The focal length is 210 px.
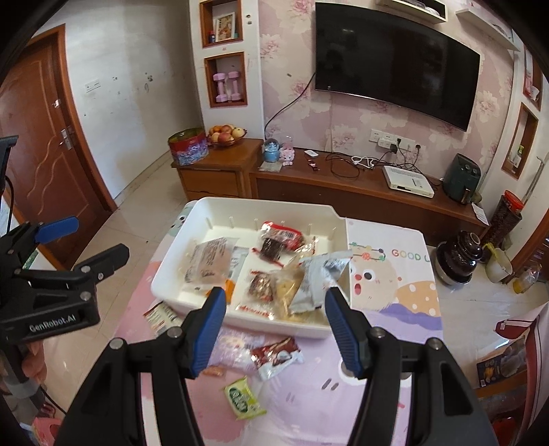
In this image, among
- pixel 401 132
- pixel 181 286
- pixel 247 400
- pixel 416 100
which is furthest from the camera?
pixel 401 132

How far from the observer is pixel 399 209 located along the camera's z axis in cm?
110.0

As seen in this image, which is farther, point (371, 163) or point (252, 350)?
point (371, 163)

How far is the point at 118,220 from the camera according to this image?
61.09 inches

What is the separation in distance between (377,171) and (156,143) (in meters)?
2.328

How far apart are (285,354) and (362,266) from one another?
239 millimetres

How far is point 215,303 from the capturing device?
10.1 cm

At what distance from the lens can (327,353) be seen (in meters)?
0.299

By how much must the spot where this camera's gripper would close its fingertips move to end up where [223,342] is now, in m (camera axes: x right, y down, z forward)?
(-0.078, 0.124, 0.153)

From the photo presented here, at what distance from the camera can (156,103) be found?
1.772m

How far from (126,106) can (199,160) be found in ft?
4.537

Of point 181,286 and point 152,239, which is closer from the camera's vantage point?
point 181,286

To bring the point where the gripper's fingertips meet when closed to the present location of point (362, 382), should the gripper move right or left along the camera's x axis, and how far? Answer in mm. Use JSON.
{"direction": "right", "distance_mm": 140}

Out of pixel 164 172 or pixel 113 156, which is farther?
pixel 164 172

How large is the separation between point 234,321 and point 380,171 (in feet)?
4.309

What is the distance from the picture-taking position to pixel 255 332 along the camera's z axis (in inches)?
12.30

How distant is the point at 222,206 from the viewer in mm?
447

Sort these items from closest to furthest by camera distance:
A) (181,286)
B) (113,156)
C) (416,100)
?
(181,286) → (416,100) → (113,156)

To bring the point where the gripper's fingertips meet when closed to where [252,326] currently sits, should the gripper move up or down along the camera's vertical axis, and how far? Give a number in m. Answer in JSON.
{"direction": "down", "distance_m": 0.097}

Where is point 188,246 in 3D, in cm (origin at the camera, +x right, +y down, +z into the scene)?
(-17.7, 2.1, 40.2)

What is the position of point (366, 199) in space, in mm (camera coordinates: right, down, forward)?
(536, -214, 1131)

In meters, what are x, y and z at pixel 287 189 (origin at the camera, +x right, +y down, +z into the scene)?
(0.073, -0.284, 1.255)

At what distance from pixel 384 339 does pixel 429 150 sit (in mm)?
1590

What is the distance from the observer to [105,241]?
138.5cm

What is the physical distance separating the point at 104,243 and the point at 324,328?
6.211 ft

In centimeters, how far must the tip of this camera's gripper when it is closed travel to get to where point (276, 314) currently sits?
22.9

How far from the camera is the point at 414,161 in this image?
119.3 cm
